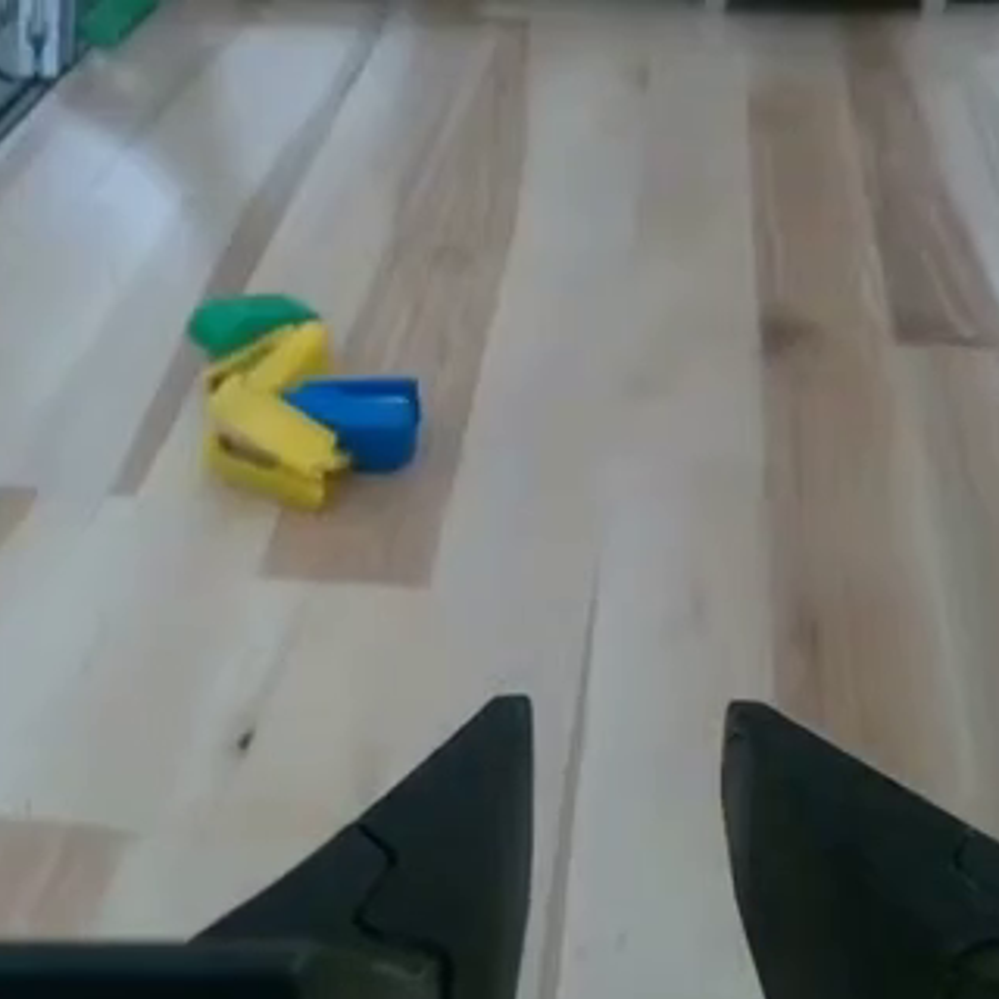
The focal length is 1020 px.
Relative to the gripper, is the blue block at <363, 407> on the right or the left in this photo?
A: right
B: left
B

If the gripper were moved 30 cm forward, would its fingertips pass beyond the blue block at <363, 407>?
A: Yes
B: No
A

